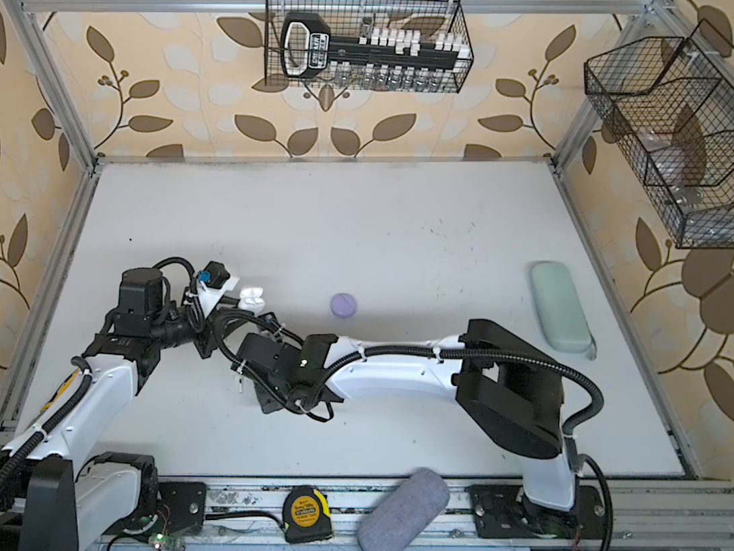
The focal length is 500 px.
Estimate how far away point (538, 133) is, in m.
1.204
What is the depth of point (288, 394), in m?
0.641
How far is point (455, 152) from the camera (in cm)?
124.2
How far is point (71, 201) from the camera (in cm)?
121.4
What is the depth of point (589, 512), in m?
0.742
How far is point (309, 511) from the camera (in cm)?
72.4
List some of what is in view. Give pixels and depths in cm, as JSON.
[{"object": "aluminium frame", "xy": [119, 512], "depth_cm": 60.4}, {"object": "yellow black tape measure", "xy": [307, 512], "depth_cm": 72.4}, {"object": "grey fabric glasses case", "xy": [406, 514], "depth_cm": 71.5}]
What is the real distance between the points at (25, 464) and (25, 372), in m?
0.548
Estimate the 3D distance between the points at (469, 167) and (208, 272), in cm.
77.8
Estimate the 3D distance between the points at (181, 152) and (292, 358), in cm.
73.1
